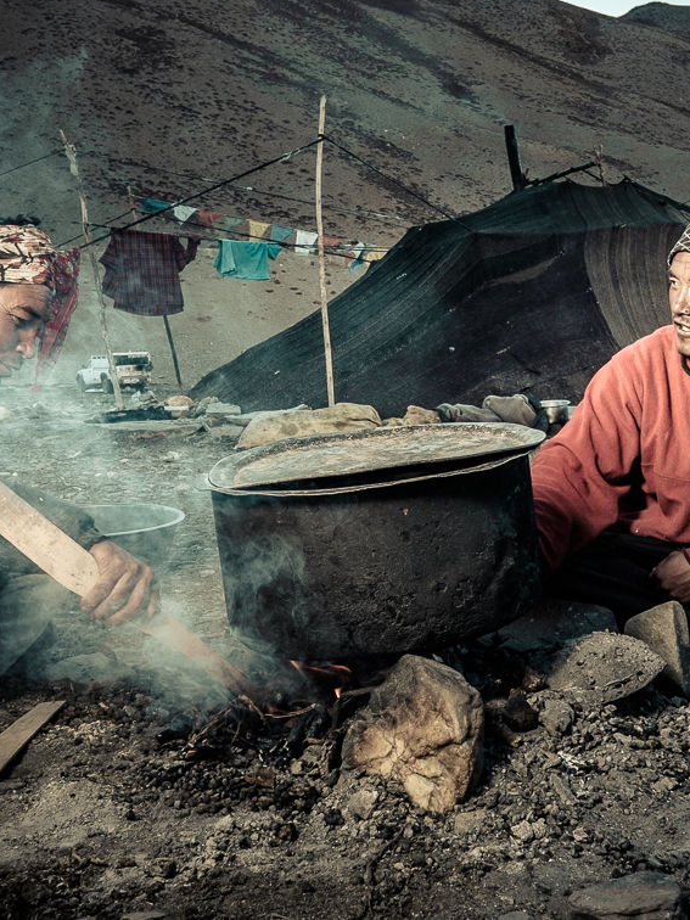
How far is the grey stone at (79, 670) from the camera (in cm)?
287.7
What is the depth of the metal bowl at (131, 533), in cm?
356.6
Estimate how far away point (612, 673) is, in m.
2.547
